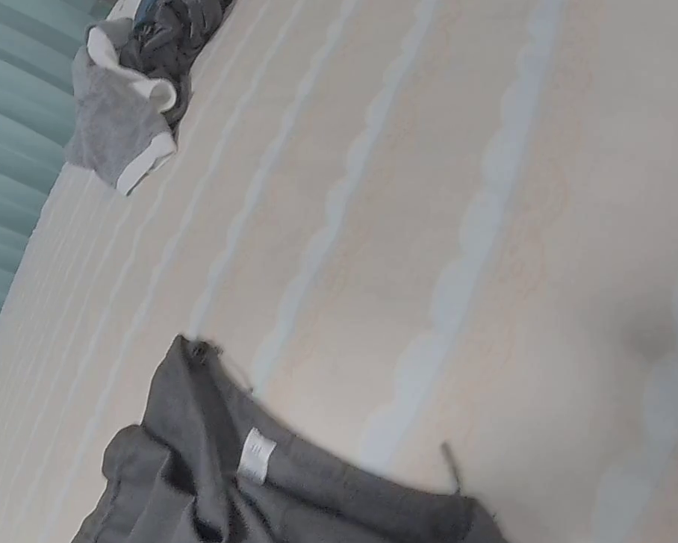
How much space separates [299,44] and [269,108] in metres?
0.067

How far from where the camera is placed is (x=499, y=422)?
117 mm

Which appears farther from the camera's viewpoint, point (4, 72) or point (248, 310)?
point (4, 72)

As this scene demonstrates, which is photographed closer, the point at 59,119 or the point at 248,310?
the point at 248,310

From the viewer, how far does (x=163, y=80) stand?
38.9 cm

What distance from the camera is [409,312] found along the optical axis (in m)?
0.153

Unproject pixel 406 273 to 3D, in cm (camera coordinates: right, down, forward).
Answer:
(2.7, 0.1, 16.2)

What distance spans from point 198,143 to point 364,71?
0.181m

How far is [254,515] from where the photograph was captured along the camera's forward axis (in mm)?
131

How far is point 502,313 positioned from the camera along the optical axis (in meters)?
0.133

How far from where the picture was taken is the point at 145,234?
1.107 feet

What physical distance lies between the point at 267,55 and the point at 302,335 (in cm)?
27.6

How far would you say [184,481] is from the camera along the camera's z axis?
15.7cm

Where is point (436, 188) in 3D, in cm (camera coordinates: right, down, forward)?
(4.1, -3.5, 17.2)

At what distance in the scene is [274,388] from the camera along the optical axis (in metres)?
0.172

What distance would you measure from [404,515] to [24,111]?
1750mm

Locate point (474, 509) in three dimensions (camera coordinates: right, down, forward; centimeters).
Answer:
(4.4, 6.4, 10.2)

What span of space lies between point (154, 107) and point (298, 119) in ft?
0.720

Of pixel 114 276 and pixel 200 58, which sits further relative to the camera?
pixel 200 58

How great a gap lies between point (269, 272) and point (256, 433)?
0.087 meters

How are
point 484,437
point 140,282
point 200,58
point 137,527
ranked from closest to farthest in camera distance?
point 484,437, point 137,527, point 140,282, point 200,58

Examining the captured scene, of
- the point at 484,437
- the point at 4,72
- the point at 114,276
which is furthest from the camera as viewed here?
the point at 4,72

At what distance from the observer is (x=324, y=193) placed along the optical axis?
0.698 ft
